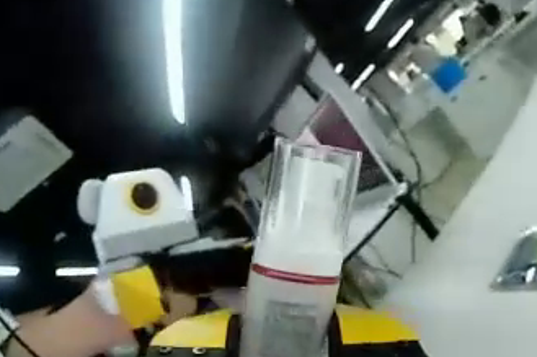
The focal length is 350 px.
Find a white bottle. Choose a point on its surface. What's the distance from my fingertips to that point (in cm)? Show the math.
Where the fingertips would meet: at (313, 300), depth ~ 12.8 cm
White bottle: at (302, 230), depth ~ 9.9 cm
Ahead = object depth - fingertip depth = 9.9 - 12.8 = -2.9 cm
Right of the fingertips ~ -0.6 cm
Down from the fingertips ~ -3.5 cm
Total distance = sqrt(ahead**2 + right**2 + down**2) = sqrt((-2.9)**2 + (-0.6)**2 + (-3.5)**2) = 4.6 cm
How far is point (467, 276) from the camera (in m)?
0.449
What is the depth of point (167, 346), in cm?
7.9
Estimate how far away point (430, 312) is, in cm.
44.6
